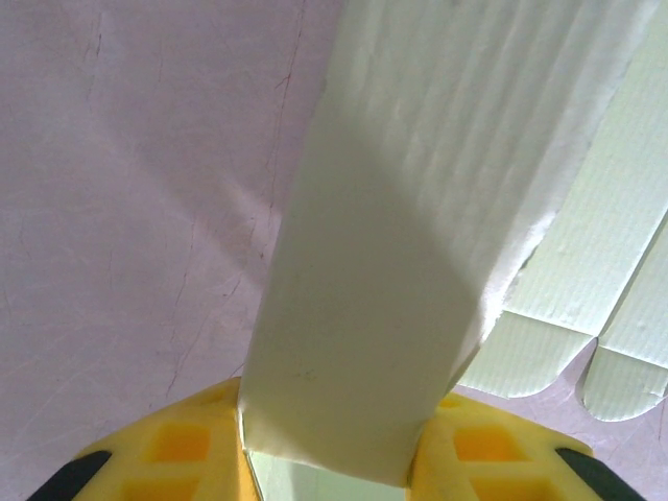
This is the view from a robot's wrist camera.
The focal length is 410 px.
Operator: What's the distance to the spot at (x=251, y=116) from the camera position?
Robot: The distance from the camera to the spot at (x=251, y=116) is 17.2 cm.
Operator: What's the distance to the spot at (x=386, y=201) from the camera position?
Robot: The distance from the camera to the spot at (x=386, y=201) is 6.1 cm.
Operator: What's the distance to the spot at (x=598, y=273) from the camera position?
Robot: The distance from the camera to the spot at (x=598, y=273) is 17.3 cm.
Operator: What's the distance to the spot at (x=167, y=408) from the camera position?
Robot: The distance from the camera to the spot at (x=167, y=408) is 7.5 cm.
